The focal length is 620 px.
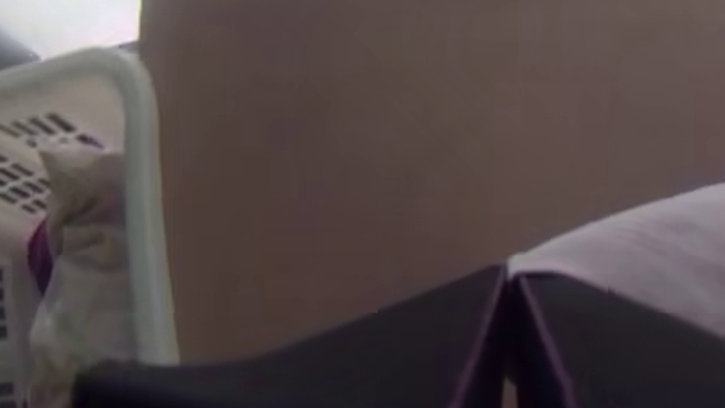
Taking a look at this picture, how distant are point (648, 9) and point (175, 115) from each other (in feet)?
0.993

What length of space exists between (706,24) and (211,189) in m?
0.320

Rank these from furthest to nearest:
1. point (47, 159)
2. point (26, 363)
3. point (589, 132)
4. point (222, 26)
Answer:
point (26, 363) > point (47, 159) > point (222, 26) > point (589, 132)

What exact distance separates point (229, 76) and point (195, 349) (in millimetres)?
164

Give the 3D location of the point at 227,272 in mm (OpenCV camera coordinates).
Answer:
(-79, 40, 353)

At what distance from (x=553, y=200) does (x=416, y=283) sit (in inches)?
3.45

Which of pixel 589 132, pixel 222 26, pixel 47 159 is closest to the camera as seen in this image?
pixel 589 132

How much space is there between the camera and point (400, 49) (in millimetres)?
359

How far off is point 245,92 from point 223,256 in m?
0.098

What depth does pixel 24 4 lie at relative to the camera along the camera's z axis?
698 mm

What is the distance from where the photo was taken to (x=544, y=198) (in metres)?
0.330

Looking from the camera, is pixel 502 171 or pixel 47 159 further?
pixel 47 159

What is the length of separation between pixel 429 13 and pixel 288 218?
0.147 metres

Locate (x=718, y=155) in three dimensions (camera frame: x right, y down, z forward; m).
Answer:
(0.205, -0.024, 0.316)

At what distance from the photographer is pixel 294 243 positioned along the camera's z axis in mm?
349

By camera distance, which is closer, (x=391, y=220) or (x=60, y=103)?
(x=391, y=220)

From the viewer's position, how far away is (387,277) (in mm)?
337

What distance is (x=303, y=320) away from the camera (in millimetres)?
341

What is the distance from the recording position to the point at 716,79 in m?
0.324

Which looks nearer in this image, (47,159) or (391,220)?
(391,220)

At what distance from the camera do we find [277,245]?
0.351 metres

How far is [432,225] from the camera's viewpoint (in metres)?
0.338

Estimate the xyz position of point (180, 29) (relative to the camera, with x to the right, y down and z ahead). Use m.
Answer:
(-0.124, -0.109, 0.387)
